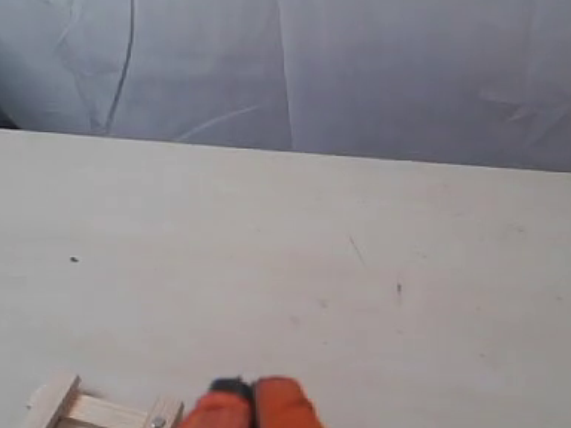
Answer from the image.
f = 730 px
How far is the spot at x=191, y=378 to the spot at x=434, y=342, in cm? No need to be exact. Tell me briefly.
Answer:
Straight-line distance, the spot at x=191, y=378 to the spot at x=434, y=342: 17 cm.
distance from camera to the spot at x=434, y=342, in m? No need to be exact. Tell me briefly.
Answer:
The spot at x=434, y=342 lies at roughly 0.50 m from the camera.
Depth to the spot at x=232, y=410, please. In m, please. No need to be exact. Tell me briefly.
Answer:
From the viewpoint of this photo, the spot at x=232, y=410 is 0.10 m away.
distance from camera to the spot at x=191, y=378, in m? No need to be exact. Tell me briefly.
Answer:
The spot at x=191, y=378 lies at roughly 0.48 m from the camera.
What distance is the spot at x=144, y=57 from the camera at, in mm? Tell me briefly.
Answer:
The range from the camera to the spot at x=144, y=57 is 863 mm.
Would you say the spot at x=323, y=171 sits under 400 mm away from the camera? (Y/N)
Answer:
N
